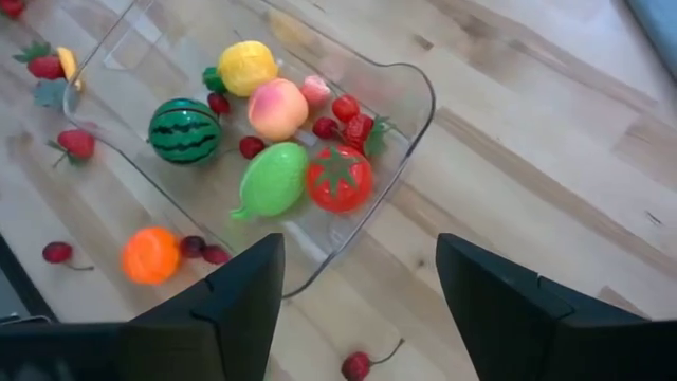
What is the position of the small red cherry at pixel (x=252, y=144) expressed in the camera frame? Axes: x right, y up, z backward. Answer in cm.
(-7.8, 4.1, -31.7)
